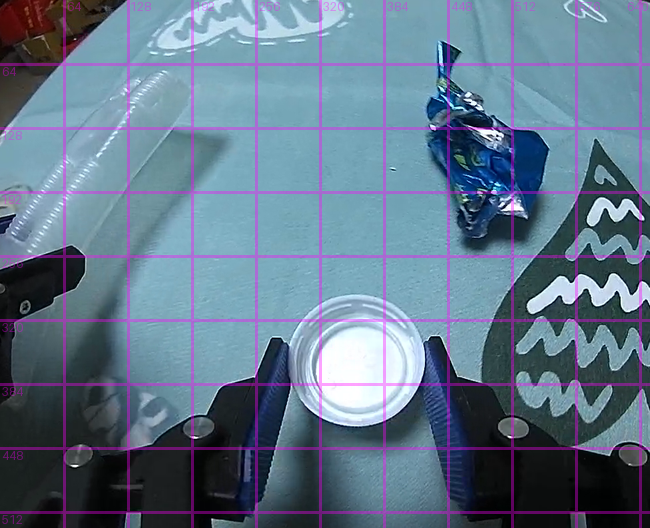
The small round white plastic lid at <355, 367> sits 120 mm from the camera.
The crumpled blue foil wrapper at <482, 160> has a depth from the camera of 161 mm.
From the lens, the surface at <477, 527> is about 112 mm away.
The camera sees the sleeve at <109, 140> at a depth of 164 mm.
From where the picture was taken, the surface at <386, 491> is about 123 mm away.
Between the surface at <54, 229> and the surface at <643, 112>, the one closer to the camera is the surface at <54, 229>.
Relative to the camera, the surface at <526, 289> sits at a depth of 151 mm.
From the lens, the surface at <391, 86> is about 219 mm away.
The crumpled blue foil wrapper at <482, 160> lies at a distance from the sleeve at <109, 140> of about 167 mm.
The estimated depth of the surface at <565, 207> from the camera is 167 mm.
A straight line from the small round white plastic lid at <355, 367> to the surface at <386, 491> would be 47 mm long.
